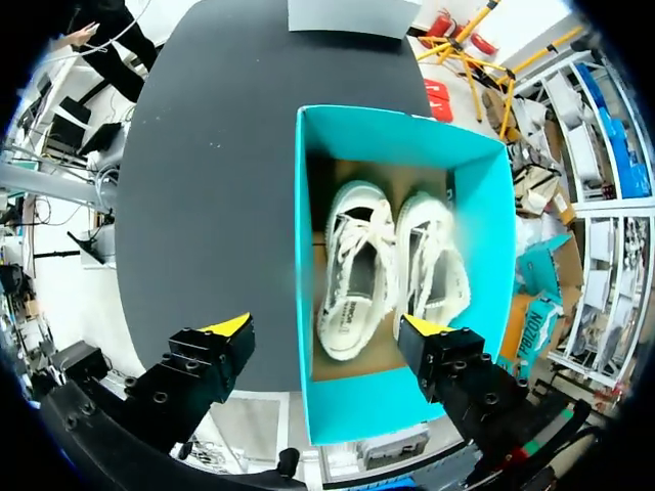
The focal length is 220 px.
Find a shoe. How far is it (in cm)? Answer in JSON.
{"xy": [360, 237], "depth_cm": 25.6}
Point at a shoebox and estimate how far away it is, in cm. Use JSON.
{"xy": [366, 396], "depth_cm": 28.8}
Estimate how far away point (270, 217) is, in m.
0.331
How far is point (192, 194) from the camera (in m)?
0.313
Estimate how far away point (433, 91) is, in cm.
107.1
